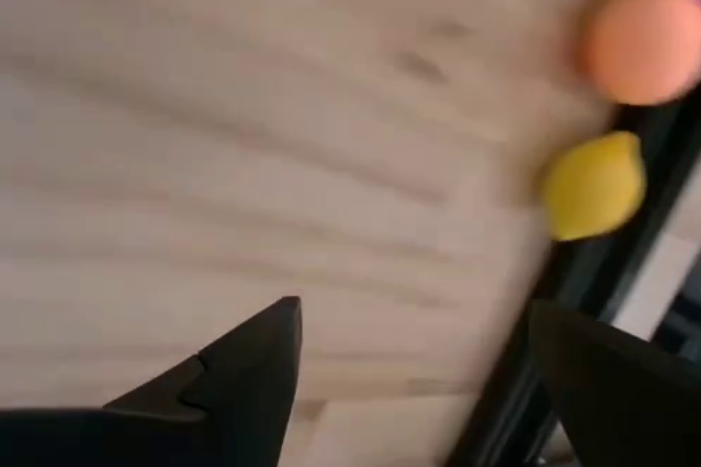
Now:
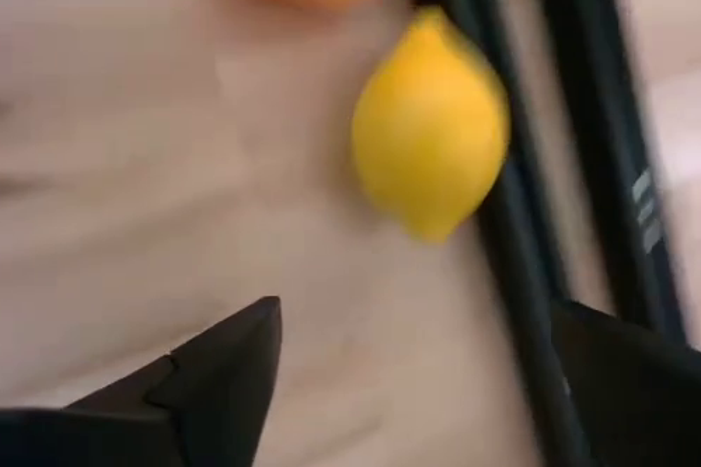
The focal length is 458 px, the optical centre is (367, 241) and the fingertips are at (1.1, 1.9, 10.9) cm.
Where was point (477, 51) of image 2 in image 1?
[643, 167]
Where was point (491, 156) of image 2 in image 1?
[616, 219]
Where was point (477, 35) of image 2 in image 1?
[643, 160]
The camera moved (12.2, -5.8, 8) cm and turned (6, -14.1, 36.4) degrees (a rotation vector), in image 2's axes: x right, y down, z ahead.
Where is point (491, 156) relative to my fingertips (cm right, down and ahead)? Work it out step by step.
Match in image 1: (616, 219)
Lens distortion: small
Corrected for the turn = (616, 219) rotated by (-6, 14.1, -36.4) degrees = (712, 60)
Disparity in x = 712 - 491 = 221 px
Pixels from centre = 712 - 367 = 345 px
Depth = (focal length × move right - pixels from centre × move ahead) / disparity = (458 × 12.2 - 345 × 8) / 221 = (5587.6 - 2760) / 221 = 2827.6 / 221 = 12.8 cm
Right of the camera = (x - centre x) × depth / focal length = (491 - 367) × 12.8 / 458 = 3.5 cm
Down from the camera = (y - centre y) × depth / focal length = (156 - 241) × 12.8 / 458 = -2.4 cm
Offset = (right, down, depth) - fingertips = (3.5, -2.4, 12.8) - (1.1, 1.9, 10.9) = (2.4, -4.3, 1.9) cm
Between the fingers? no
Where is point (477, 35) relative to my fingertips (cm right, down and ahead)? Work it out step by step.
Match in image 1: (643, 160)
Lens distortion: small
Corrected for the turn = (643, 160) rotated by (-6, 14.1, -36.4) degrees = (693, -10)
Disparity in x = 693 - 477 = 216 px
Pixels from centre = 693 - 367 = 326 px
Depth = (focal length × move right - pixels from centre × move ahead) / disparity = (458 × 12.2 - 326 × 8) / 216 = (5587.6 - 2608) / 216 = 2979.6 / 216 = 13.8 cm
Right of the camera = (x - centre x) × depth / focal length = (477 - 367) × 13.8 / 458 = 3.3 cm
Down from the camera = (y - centre y) × depth / focal length = (35 - 241) × 13.8 / 458 = -6.2 cm
Offset = (right, down, depth) - fingertips = (3.3, -6.2, 13.8) - (1.1, 1.9, 10.9) = (2.2, -8.1, 2.9) cm
Between the fingers? no
